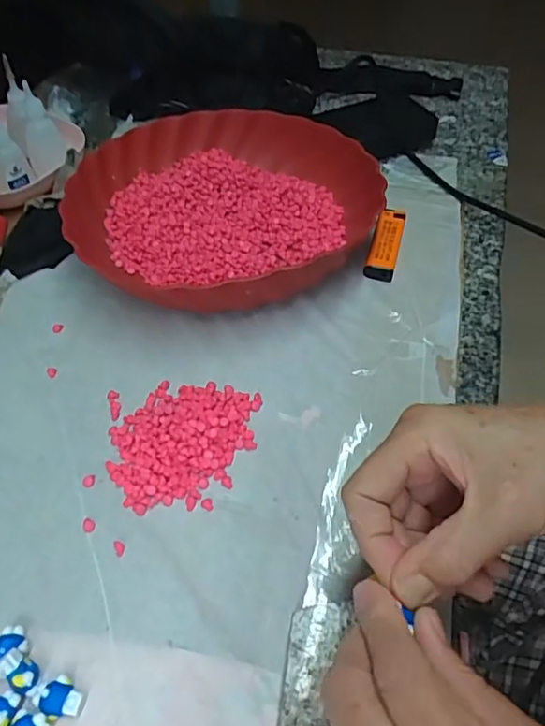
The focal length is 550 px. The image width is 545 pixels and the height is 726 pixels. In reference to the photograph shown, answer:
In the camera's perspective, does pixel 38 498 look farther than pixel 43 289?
No

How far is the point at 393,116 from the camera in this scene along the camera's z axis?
57.3cm

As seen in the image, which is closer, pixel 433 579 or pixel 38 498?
pixel 433 579

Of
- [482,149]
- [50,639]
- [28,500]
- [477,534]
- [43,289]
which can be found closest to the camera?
[477,534]

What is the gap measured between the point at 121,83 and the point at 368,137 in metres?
0.292

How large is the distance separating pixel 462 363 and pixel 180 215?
261 millimetres

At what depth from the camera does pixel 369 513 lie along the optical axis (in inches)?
9.12

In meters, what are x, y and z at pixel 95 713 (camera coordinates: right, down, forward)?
(-0.079, 0.158, 0.245)

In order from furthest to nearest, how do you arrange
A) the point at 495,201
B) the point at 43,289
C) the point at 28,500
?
the point at 495,201, the point at 43,289, the point at 28,500

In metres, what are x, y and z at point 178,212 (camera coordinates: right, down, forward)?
(-0.081, -0.129, 0.470)

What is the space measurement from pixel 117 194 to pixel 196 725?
1.317ft

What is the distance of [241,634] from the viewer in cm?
26.8

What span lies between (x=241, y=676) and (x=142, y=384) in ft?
0.615

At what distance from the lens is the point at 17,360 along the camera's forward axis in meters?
0.386

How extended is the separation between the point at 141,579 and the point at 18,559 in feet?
0.226

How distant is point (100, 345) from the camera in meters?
0.392

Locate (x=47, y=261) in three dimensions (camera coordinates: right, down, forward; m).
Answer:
(-0.185, -0.084, 0.449)

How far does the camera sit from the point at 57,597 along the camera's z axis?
280mm

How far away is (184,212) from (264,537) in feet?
0.962

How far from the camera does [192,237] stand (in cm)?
44.7

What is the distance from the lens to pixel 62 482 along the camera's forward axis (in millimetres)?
321

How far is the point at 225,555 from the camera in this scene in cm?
29.3

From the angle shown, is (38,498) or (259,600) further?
(38,498)
